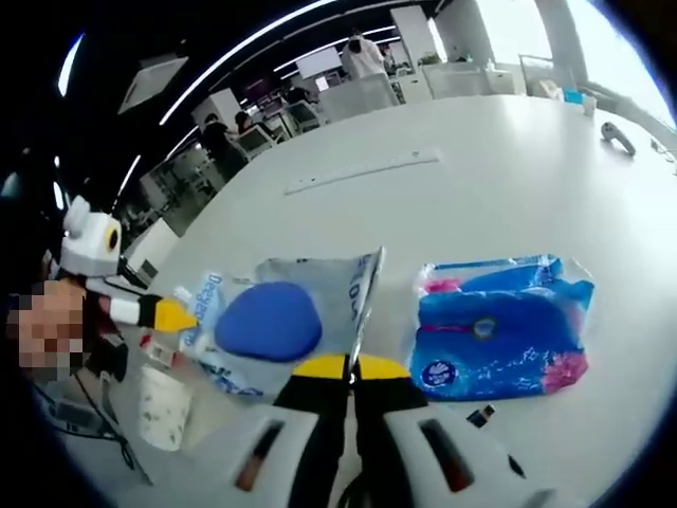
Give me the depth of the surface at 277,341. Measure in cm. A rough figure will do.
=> 15 cm.
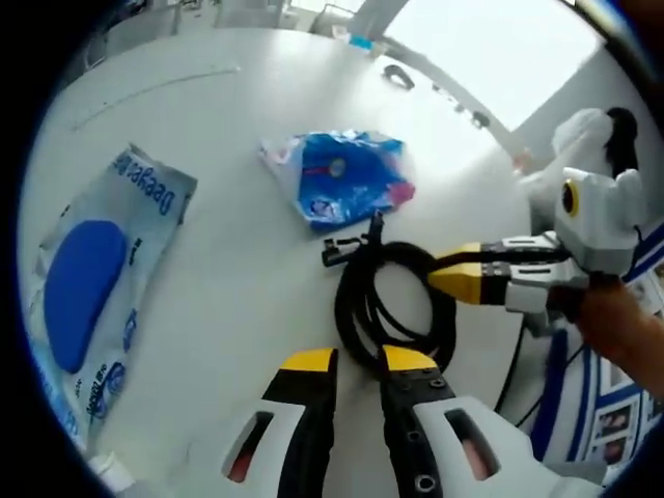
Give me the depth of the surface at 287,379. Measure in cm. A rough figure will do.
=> 9 cm.
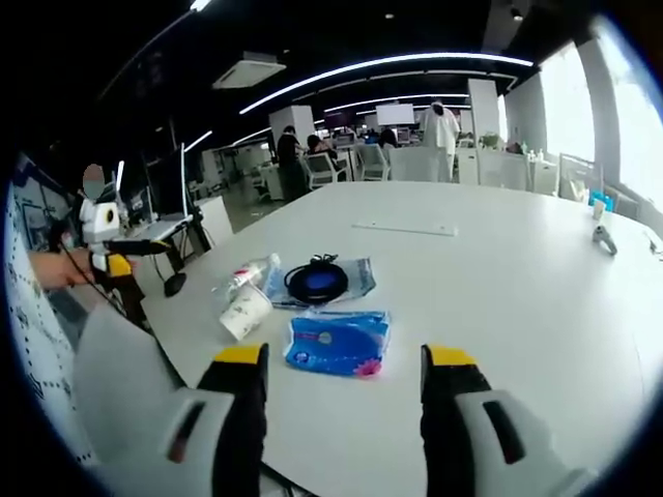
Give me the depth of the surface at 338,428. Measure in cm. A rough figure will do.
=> 18 cm.
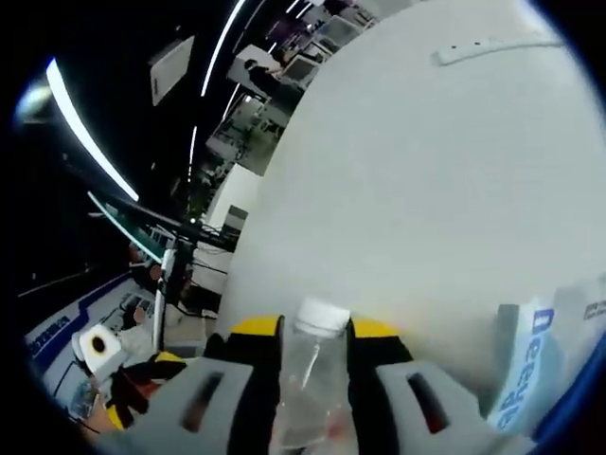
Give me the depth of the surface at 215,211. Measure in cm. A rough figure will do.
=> 161 cm.
